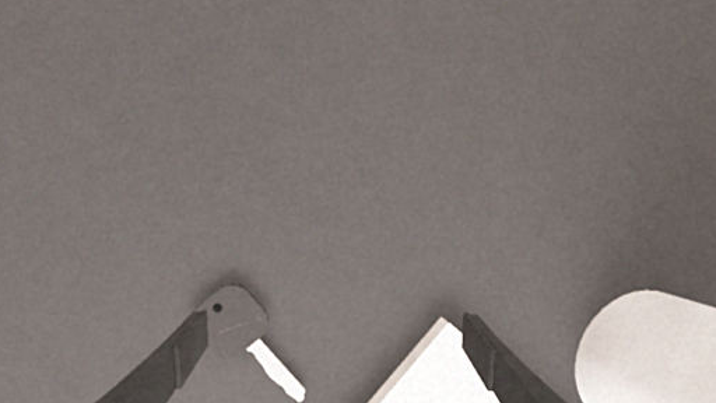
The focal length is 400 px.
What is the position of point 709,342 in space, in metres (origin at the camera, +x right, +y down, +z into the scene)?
(0.127, 0.051, 0.150)

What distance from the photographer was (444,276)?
178mm

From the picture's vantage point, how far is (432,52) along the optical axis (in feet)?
0.56

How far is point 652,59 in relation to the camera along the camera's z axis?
0.629 feet

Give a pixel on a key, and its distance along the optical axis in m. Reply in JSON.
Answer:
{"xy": [245, 332], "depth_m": 0.159}

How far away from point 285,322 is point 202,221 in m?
0.05

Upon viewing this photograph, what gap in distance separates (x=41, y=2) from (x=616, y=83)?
9.23 inches

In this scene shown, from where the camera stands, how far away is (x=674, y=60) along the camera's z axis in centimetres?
19.4

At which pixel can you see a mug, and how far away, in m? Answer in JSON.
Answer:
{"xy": [688, 384], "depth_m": 0.145}

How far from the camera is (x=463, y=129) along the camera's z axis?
0.18m

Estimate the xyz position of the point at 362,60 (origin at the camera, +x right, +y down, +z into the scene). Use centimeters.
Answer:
(0.1, -5.7, 16.6)

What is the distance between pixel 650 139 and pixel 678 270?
66 mm

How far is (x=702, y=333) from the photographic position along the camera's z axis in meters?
0.15

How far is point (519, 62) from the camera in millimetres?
179

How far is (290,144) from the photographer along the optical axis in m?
0.16
